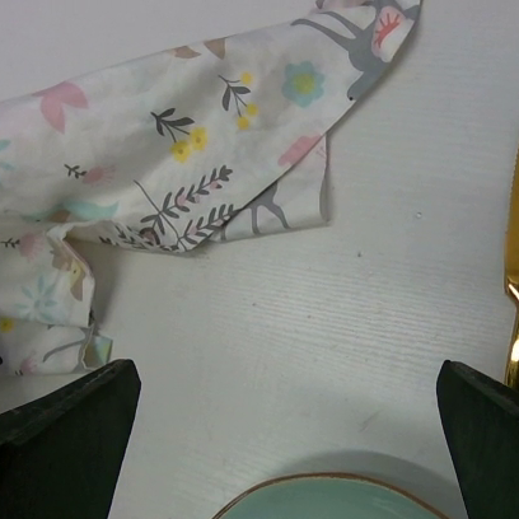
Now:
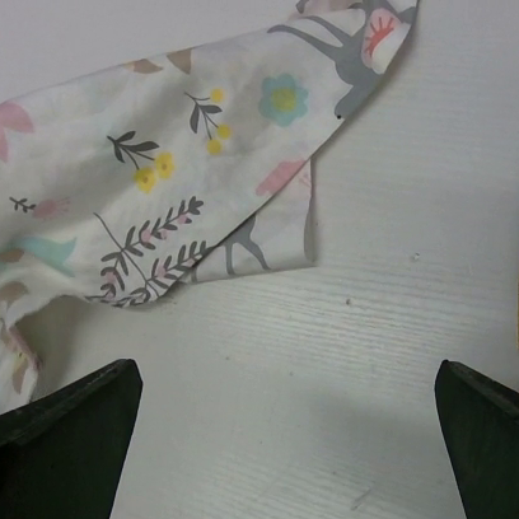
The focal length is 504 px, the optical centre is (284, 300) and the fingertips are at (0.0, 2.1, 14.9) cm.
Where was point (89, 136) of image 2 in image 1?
[135, 112]
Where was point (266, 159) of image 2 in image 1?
[287, 134]
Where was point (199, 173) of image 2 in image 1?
[229, 145]
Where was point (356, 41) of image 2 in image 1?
[367, 34]
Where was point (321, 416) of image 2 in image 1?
[334, 352]
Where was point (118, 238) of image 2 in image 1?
[156, 202]
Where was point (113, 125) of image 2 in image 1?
[157, 102]
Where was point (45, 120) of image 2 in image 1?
[97, 97]
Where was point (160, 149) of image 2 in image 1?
[195, 124]
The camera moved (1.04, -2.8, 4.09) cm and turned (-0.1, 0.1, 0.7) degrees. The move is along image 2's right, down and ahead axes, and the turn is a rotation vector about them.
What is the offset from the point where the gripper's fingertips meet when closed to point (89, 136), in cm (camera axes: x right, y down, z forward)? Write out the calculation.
Match in image 1: (135, 112)
Lens distortion: small
Without the rotation = (135, 112) rotated by (0.1, -0.1, -0.7) degrees = (132, 113)
Shift in x = 132 - 89 = 43 px
Pixels from centre = 132 - 284 = -152 px
Depth = (focal length × move right - pixels from centre × move ahead) / shift = (504 × 1.04 - (-152) × 4.09) / 43 = (524.16 - (-621.68)) / 43 = 1145.84 / 43 = 26.6 cm
Right of the camera = (x - centre x) × depth / focal length = (89 - 284) × 26.6 / 504 = -10.3 cm
Down from the camera = (y - centre y) × depth / focal length = (136 - 300) × 26.6 / 504 = -8.7 cm
From the fingertips = (right, down, depth) - fingertips = (-10.3, -8.7, 26.6) - (0.0, 2.1, 14.9) = (-10.3, -10.8, 11.7) cm
Is that point where the fingertips would close? no
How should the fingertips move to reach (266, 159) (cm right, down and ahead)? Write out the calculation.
Match in image 1: (287, 134)
Lens distortion: small
Without the rotation = (287, 134) rotated by (0.1, -0.1, -0.7) degrees = (284, 133)
Shift in y = 133 - 159 = -26 px
Pixels from centre = 133 - 300 = -167 px
Depth = (focal length × move down - pixels from centre × move ahead) / shift = (504 × (-2.8) - (-167) × 4.09) / (-26) = (-1411.2 - (-683.03)) / (-26) = -728.17 / (-26) = 28.0 cm
Right of the camera = (x - centre x) × depth / focal length = (266 - 284) × 28.0 / 504 = -1.0 cm
Down from the camera = (y - centre y) × depth / focal length = (159 - 300) × 28.0 / 504 = -7.8 cm
From the fingertips = (right, down, depth) - fingertips = (-1.0, -7.8, 28.0) - (0.0, 2.1, 14.9) = (-1.0, -9.9, 13.1) cm
Is that point where the fingertips would close? no
